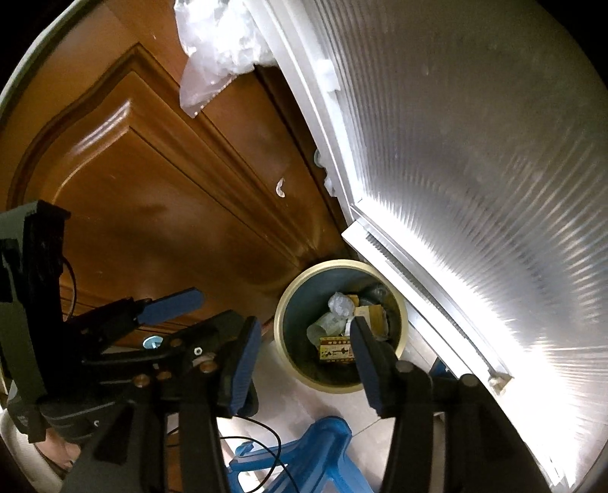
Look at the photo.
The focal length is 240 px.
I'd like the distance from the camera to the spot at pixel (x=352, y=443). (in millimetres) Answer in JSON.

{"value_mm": 456}

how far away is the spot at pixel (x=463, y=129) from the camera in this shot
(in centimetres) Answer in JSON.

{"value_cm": 6.7}

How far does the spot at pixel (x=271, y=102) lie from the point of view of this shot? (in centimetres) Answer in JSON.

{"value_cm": 17.2}

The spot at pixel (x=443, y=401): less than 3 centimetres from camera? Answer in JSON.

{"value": false}

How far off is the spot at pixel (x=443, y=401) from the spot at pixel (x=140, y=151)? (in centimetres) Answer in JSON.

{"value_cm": 22.8}

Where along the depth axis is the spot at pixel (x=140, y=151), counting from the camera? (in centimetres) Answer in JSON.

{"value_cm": 13.4}

